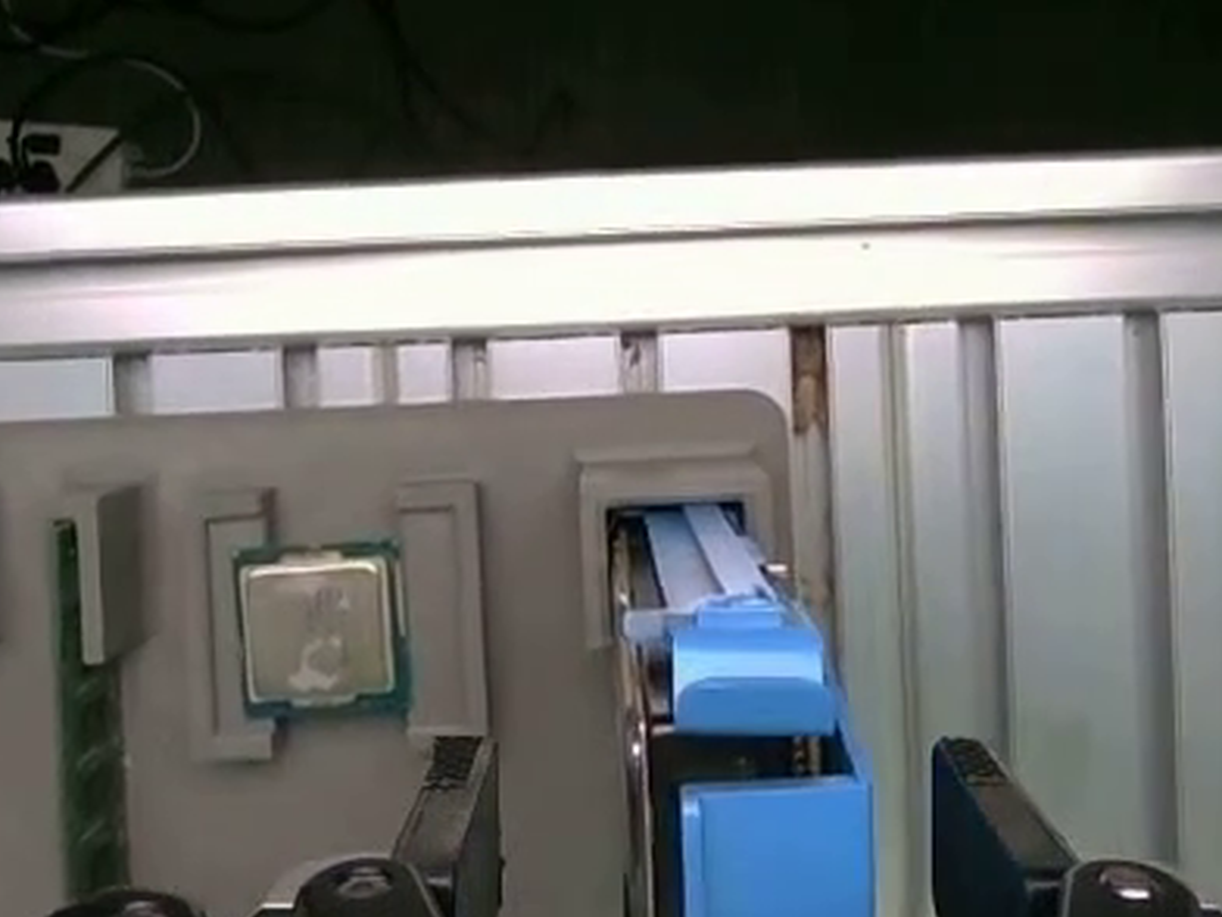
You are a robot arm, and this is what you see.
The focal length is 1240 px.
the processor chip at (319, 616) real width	1.3 inches
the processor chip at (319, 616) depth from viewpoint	10.6 inches
